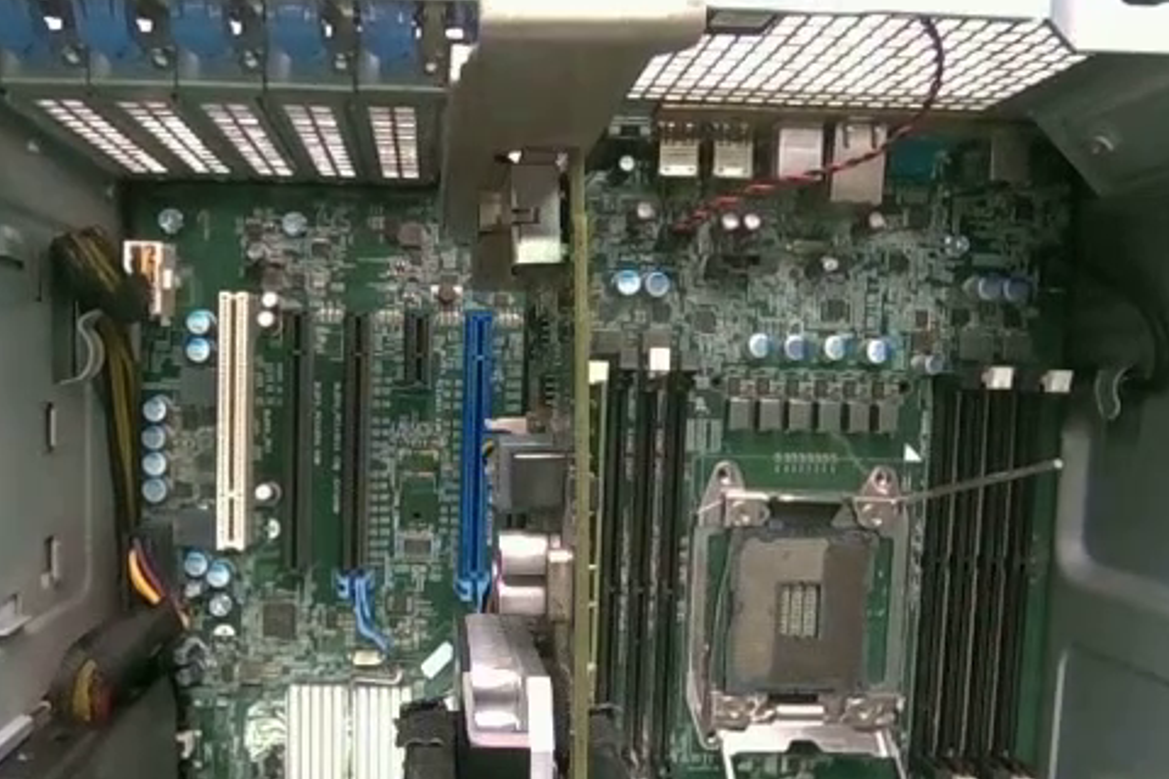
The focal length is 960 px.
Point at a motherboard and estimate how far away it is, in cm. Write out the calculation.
Pixel: (824, 388)
Opposite edges: (144, 496), (1050, 506)
Size in pixels = sqrt((1050 - 144)**2 + (506 - 496)**2) = 906 px
Physical size ~ 31.7 cm
Distance from the camera = focal length * physical size / size in pixels = 960 * 31.7 / 906 = 33.6 cm
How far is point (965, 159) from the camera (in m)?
0.32
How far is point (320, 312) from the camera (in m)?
0.33
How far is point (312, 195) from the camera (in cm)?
32.6
